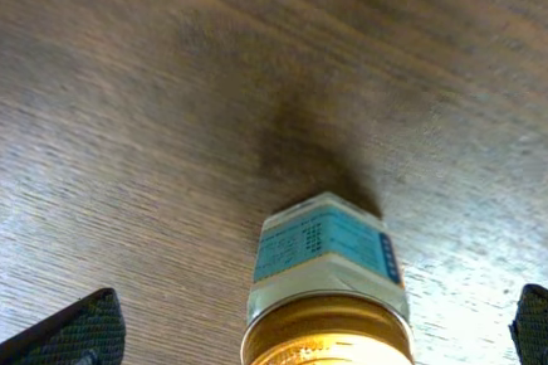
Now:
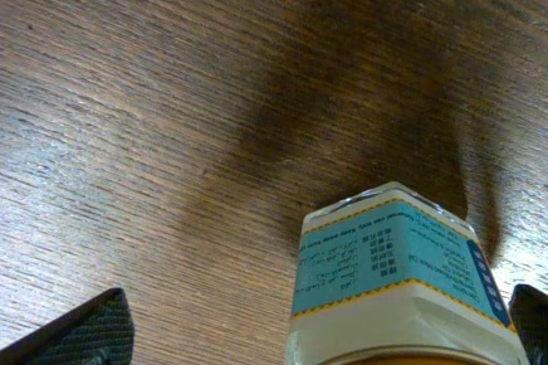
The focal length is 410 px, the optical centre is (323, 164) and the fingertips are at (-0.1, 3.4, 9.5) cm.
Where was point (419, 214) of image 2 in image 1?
[342, 214]
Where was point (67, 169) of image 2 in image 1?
[83, 190]
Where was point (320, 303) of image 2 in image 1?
[271, 273]
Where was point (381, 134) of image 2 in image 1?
[316, 159]
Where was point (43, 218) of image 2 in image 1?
[60, 230]
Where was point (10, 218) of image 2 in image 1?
[33, 230]
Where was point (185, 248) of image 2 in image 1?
[173, 250]
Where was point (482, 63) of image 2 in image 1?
[380, 109]
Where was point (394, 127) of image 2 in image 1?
[325, 154]
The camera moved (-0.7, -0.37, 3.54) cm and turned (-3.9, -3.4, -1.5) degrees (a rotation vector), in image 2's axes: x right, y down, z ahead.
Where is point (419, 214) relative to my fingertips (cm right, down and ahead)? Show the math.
In image 1: (342, 214)
Lens distortion: small
Corrected for the turn = (342, 214) rotated by (3.9, 3.4, 1.5) degrees = (365, 187)
Disparity in x = 365 − 419 = -54 px
Pixels from centre = 365 − 323 = 42 px
Depth = (focal length × move right − pixels from centre × move ahead) ÷ disparity = (410 × (-0.7) − 42 × 3.54) ÷ (-54) = (-287 − 148.68) ÷ (-54) = -435.68 ÷ (-54) = 8.1 cm
Right of the camera = (x − centre x) × depth ÷ focal length = (419 − 323) × 8.1 ÷ 410 = 1.9 cm
Down from the camera = (y − centre y) × depth ÷ focal length = (214 − 164) × 8.1 ÷ 410 = 1.0 cm
Offset = (right, down, depth) − fingertips = (1.9, 1.0, 8.1) − (-0.1, 3.4, 9.5) = (2.0, -2.4, -1.4) cm
Between the fingers? no
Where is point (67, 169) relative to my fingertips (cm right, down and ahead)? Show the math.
In image 1: (83, 190)
Lens distortion: small
Corrected for the turn = (83, 190) rotated by (3.9, 3.4, 1.5) degrees = (115, 156)
Disparity in x = 115 − 67 = 48 px
Pixels from centre = 115 − 323 = -208 px
Depth = (focal length × move right − pixels from centre × move ahead) ÷ disparity = (410 × (-0.7) − (-208) × 3.54) ÷ 48 = (-287 − (-736.32)) ÷ 48 = 449.32 ÷ 48 = 9.4 cm
Right of the camera = (x − centre x) × depth ÷ focal length = (67 − 323) × 9.4 ÷ 410 = -5.9 cm
Down from the camera = (y − centre y) × depth ÷ focal length = (169 − 164) × 9.4 ÷ 410 = 0.1 cm
Offset = (right, down, depth) − fingertips = (-5.9, 0.1, 9.4) − (-0.1, 3.4, 9.5) = (-5.8, -3.3, -0.1) cm
Between the fingers? no
